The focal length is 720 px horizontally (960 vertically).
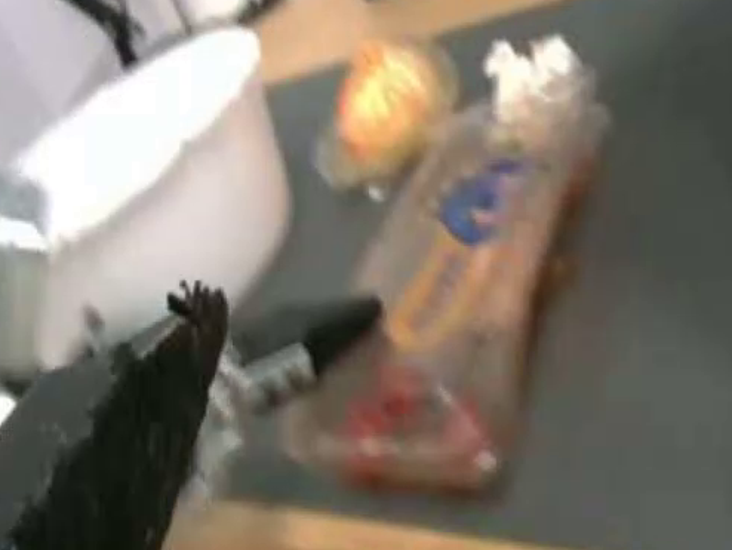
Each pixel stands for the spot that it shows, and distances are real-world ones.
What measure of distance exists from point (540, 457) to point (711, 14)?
0.283m

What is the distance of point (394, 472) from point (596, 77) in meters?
0.263

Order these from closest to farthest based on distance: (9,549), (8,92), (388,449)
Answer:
(9,549)
(388,449)
(8,92)

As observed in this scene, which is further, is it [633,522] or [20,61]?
[20,61]

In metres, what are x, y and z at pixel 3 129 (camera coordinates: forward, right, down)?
(1.304, -0.598, -0.180)

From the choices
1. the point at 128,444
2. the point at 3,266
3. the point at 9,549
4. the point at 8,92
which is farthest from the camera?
the point at 8,92

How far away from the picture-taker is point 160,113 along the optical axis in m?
0.596

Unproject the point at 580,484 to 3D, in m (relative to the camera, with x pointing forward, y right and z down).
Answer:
(0.270, 0.084, 0.061)

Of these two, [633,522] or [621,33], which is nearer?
[633,522]

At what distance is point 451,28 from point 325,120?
5.11 inches

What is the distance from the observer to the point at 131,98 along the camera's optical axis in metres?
0.598

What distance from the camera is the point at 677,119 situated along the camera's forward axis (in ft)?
1.270

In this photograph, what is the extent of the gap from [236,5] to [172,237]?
0.773m

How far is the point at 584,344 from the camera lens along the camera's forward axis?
1.028 feet

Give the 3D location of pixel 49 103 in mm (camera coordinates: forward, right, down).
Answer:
(1376, -553, -226)

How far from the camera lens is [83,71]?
52.37 inches

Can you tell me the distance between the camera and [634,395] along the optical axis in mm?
282

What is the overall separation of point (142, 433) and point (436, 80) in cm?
41.1

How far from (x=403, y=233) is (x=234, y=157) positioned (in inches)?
5.85

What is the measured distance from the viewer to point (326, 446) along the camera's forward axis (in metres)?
0.308

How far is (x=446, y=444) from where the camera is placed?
27.8 cm

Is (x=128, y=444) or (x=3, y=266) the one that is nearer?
(x=128, y=444)

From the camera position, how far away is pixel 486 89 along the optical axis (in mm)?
520
